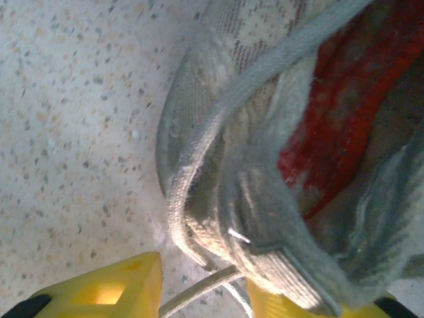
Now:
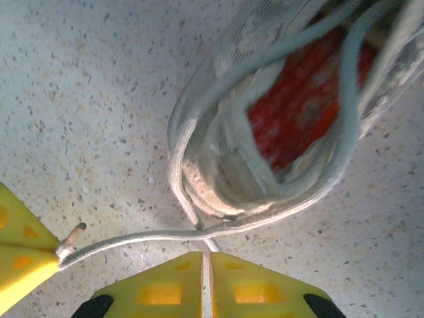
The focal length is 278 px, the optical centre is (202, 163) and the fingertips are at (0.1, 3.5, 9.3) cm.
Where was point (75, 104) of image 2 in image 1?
[33, 27]
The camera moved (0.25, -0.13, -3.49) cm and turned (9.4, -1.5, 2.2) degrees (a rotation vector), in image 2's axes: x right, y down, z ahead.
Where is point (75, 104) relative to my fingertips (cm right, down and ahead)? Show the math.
Same point in image 1: (33, 27)
Lens distortion: small
Corrected for the turn = (33, 27) rotated by (-9.4, 1.5, -2.2) degrees = (49, 87)
Parallax in x = 49 - 75 = -26 px
Pixels from centre = 49 - 202 = -153 px
Depth = (focal length * move right - pixels from centre * move ahead) / parallax = (278 * 0.25 - (-153) * (-3.49)) / (-26) = (69.5 - 533.97) / (-26) = -464.47 / (-26) = 17.9 cm
Right of the camera = (x - centre x) * depth / focal length = (75 - 202) * 17.9 / 278 = -8.2 cm
Down from the camera = (y - centre y) * depth / focal length = (104 - 163) * 17.9 / 278 = -3.8 cm
From the fingertips = (right, down, depth) - fingertips = (-8.2, -3.8, 17.9) - (0.1, 3.5, 9.3) = (-8.3, -7.3, 8.6) cm
Would closing now pinch that exact spot? no
